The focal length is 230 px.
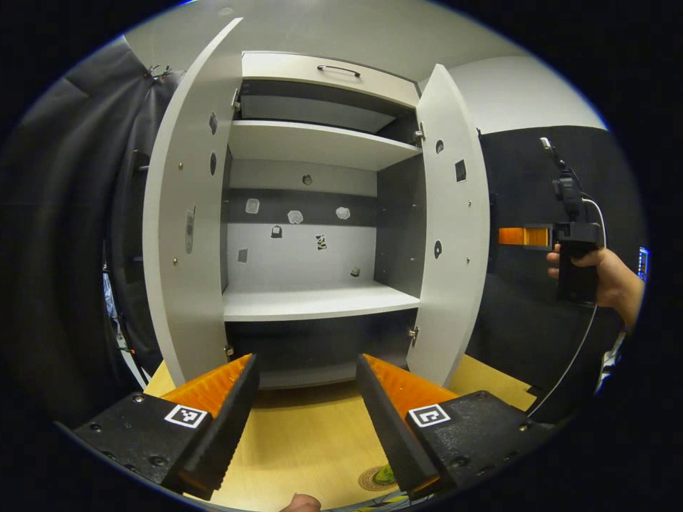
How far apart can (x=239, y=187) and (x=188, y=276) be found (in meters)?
0.521

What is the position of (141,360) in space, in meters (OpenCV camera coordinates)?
(-0.730, 0.455, 0.516)

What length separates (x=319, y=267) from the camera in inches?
28.92

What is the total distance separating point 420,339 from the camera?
0.515m

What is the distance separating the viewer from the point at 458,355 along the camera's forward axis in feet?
1.286

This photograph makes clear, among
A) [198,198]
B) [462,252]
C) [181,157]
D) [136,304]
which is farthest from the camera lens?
[136,304]

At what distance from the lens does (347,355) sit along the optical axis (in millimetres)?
588

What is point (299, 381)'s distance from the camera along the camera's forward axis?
45.0 cm

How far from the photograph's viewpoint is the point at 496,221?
36.41 inches

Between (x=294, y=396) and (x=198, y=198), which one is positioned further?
(x=294, y=396)

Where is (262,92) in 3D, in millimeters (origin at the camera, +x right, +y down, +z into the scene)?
(-183, -496, 427)

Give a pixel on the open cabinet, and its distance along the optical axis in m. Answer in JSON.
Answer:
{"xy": [309, 213], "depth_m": 0.703}

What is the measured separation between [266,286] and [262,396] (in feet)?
1.235

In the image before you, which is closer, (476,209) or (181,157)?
(181,157)

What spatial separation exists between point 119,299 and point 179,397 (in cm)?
78.0

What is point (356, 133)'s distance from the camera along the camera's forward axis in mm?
470

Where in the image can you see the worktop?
(302, 434)

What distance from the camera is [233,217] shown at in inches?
24.31

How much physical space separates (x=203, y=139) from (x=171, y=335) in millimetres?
240
